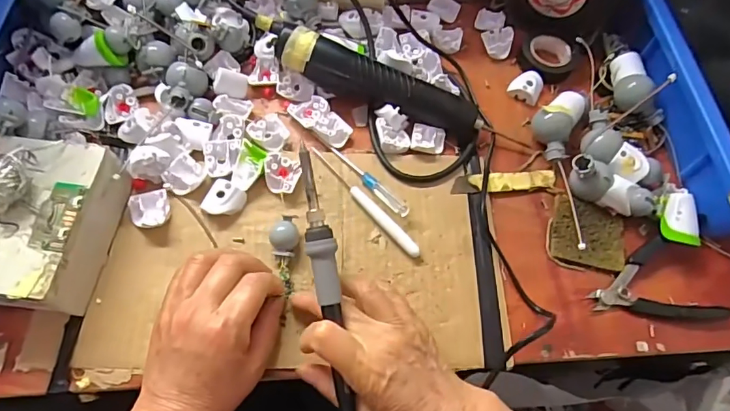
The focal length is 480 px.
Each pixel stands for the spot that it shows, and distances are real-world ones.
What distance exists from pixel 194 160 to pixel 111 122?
0.096 metres

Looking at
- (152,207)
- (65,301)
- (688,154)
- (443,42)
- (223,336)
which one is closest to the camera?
(223,336)

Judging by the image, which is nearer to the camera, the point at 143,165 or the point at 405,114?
the point at 143,165

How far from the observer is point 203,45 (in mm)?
451

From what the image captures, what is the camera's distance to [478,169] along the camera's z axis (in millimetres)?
458

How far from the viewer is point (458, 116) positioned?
45.3cm

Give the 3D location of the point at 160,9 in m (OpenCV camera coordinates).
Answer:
(-0.202, -0.193, 0.474)

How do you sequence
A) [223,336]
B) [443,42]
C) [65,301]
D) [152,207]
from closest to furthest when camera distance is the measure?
[223,336], [65,301], [152,207], [443,42]

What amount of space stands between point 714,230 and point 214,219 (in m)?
0.447

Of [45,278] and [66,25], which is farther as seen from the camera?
[66,25]

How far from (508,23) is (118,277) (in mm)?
474

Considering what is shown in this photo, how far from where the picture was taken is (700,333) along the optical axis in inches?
16.01

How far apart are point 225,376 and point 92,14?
0.365 meters

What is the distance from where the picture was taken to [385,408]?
0.320m

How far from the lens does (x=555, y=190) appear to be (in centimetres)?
45.3

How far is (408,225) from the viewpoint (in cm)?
42.4

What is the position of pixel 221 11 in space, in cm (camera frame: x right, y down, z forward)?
(-15.0, -20.2, 49.9)

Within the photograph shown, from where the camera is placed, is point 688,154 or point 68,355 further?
point 688,154

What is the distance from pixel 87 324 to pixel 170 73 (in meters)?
0.233

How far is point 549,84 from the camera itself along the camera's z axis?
51.4cm

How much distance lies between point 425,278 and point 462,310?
4.0 cm

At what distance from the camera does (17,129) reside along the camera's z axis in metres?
0.398

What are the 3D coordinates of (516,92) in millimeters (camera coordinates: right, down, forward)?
(159, -119, 504)
